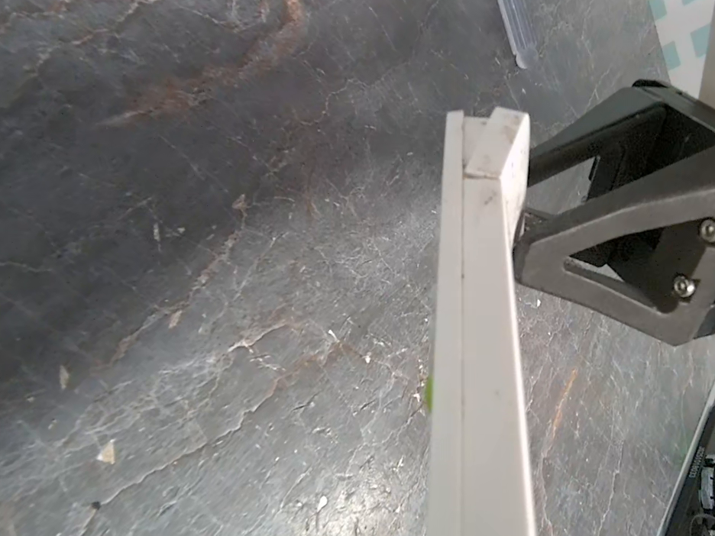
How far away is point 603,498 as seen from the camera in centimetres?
32.3

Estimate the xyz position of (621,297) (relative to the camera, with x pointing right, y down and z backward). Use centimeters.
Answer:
(8.9, 0.9, -15.7)

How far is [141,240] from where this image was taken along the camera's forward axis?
19.1 centimetres

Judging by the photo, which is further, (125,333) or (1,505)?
(125,333)

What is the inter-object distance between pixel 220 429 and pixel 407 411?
0.084 meters

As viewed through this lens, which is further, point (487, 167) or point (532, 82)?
point (532, 82)

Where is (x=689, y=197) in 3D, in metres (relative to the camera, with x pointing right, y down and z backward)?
(0.099, -0.020, -0.136)

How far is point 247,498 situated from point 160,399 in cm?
4.4

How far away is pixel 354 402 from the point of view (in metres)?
0.224

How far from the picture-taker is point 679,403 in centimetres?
42.6

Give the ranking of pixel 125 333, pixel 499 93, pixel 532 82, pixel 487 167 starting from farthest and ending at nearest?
pixel 532 82 > pixel 499 93 > pixel 125 333 > pixel 487 167

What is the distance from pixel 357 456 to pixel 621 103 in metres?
0.169

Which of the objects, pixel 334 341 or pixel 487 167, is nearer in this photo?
pixel 487 167

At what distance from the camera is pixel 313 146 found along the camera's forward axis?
238mm

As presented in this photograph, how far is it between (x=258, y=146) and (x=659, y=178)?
15.2cm

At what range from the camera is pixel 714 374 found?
1.626 ft

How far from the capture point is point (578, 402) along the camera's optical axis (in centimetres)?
32.5

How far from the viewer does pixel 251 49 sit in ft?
0.750

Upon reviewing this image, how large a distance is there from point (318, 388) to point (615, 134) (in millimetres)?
146

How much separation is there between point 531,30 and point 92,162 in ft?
1.012

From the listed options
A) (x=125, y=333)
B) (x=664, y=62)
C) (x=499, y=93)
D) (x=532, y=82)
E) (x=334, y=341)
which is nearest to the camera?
(x=125, y=333)

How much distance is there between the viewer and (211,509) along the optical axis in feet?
0.610

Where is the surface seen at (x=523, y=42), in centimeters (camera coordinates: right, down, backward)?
(12.1, -15.3, -36.0)
